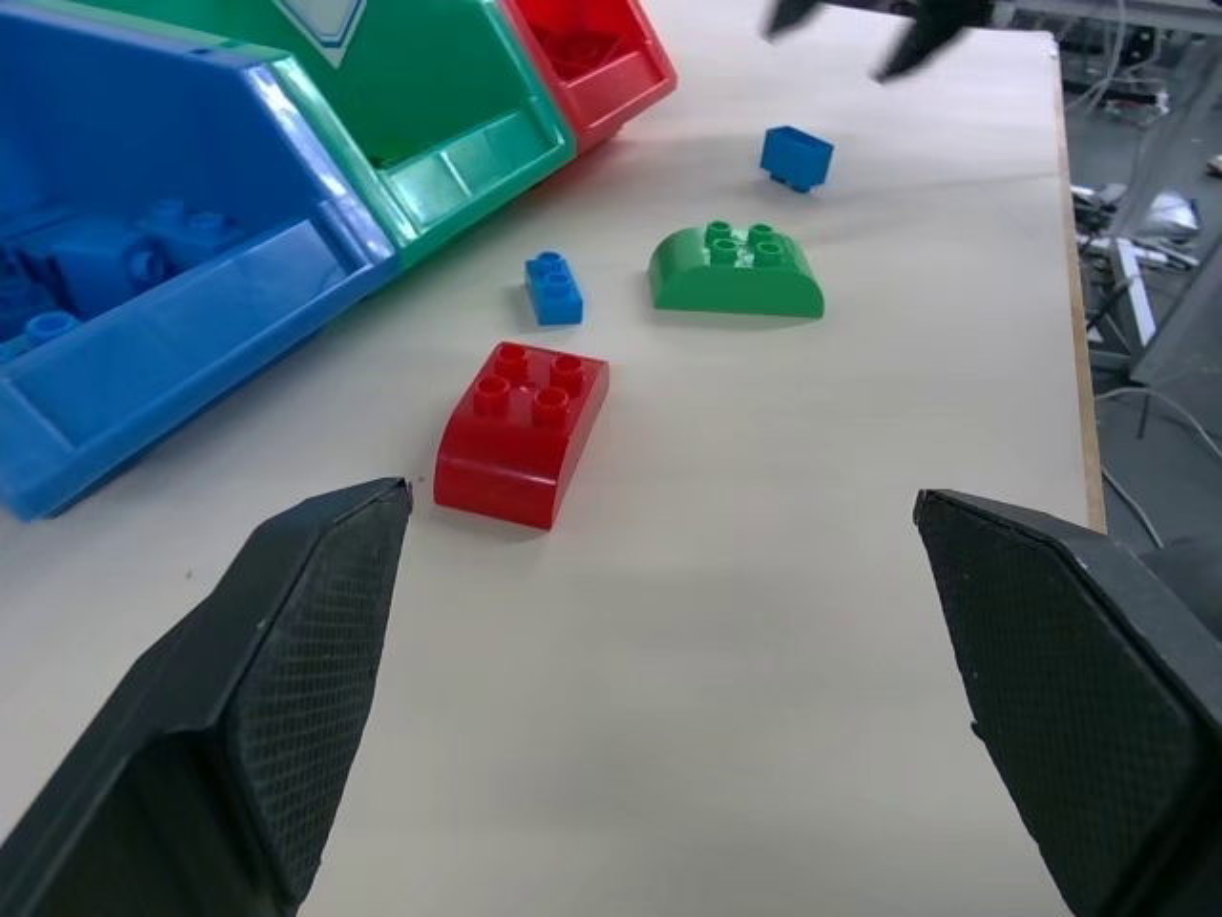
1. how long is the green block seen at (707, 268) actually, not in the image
I'd say 5.7 cm.
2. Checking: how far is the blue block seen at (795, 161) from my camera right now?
Approximately 35.5 cm.
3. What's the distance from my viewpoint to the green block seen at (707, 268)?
Its depth is about 26.2 cm.
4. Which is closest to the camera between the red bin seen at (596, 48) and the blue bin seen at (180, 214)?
Closer: the blue bin
